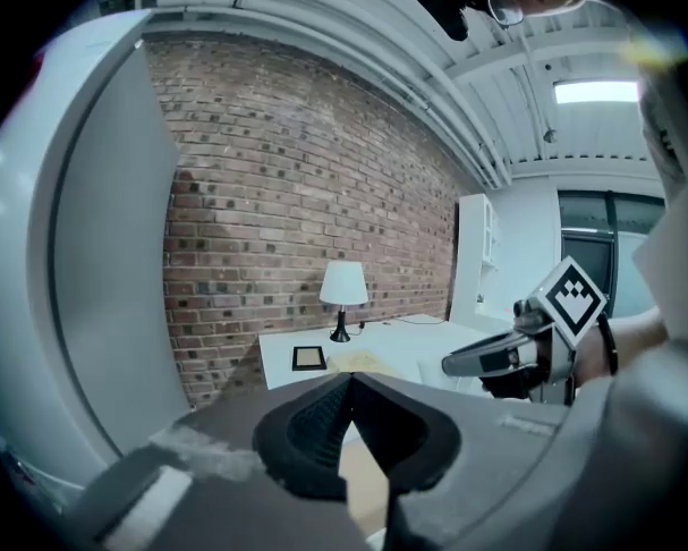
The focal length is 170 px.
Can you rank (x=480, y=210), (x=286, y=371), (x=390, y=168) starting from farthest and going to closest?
(x=480, y=210), (x=390, y=168), (x=286, y=371)

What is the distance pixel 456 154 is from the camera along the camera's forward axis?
1.536 metres

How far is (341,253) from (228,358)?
2.493 ft

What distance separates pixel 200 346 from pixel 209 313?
6.26 inches

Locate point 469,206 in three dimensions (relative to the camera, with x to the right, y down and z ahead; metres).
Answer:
(1.212, -0.681, 1.385)

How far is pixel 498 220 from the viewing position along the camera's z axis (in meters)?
1.668

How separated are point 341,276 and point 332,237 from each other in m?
0.271

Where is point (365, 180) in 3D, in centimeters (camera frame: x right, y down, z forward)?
(12.5, -55.8, 93.7)

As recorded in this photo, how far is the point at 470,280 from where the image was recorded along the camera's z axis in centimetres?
138.9

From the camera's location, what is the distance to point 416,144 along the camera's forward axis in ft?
3.803

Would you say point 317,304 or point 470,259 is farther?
point 470,259

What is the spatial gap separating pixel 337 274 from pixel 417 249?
2.713 feet

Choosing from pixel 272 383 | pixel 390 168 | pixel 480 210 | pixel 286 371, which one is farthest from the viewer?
pixel 480 210

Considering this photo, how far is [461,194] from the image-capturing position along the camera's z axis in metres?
1.620

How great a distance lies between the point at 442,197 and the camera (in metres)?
1.390

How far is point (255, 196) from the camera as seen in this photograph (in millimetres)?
658

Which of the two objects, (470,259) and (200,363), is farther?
(470,259)

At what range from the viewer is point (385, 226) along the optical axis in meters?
1.047

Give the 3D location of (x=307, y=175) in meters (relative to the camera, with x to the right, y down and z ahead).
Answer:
(-0.176, -0.490, 0.763)

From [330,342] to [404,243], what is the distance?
0.833 meters

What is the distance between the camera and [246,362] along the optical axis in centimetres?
68.4

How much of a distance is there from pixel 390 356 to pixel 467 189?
7.173 feet

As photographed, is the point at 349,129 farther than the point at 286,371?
Yes
